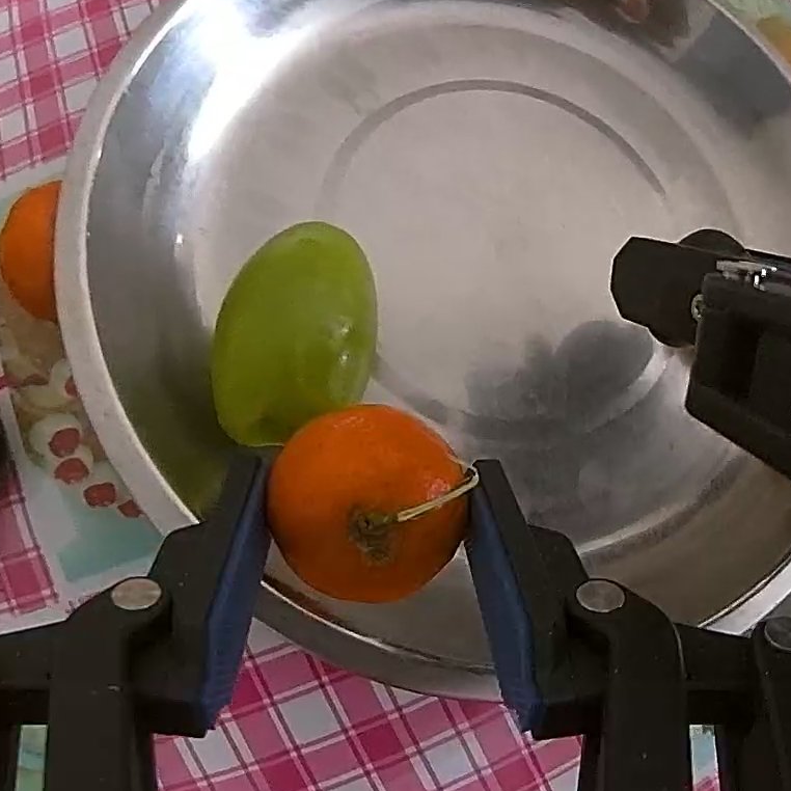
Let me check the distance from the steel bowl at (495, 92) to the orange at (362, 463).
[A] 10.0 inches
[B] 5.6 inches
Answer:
B
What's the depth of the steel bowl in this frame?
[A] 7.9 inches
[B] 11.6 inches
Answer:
A
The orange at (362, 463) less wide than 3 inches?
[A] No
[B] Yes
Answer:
B
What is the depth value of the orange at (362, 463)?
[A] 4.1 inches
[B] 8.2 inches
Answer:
A
